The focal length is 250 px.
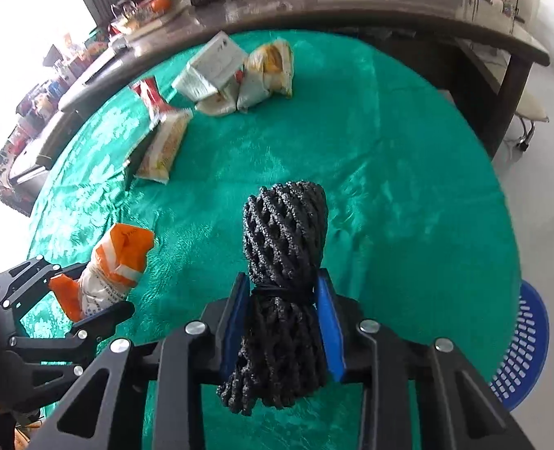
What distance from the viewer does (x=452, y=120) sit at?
19.1 centimetres

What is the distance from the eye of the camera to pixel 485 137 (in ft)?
1.631

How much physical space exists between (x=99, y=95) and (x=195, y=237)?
0.602m

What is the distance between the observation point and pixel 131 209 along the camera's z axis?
22.5 centimetres

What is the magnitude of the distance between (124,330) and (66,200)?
24.5 centimetres

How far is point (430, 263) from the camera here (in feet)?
0.481

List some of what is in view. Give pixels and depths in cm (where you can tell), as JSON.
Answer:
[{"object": "blue plastic basket", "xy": [526, 350]}, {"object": "long dark counter", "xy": [321, 11], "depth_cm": 30.3}]

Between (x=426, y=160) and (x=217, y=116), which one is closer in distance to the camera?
(x=426, y=160)

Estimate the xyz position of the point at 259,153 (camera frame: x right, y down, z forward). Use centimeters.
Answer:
(-1.6, -6.4, 21.9)

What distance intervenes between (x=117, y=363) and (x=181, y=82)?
271mm

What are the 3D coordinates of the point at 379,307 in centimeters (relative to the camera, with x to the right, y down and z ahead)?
(6.5, 5.2, 14.4)

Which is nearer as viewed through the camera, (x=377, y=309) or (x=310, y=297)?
(x=310, y=297)

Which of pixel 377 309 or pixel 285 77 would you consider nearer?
pixel 377 309

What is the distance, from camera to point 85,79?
0.459 m

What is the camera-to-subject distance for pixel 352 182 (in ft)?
0.608

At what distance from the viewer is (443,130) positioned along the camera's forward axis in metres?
0.188

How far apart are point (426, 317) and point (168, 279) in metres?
0.189

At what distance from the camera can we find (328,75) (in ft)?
0.824
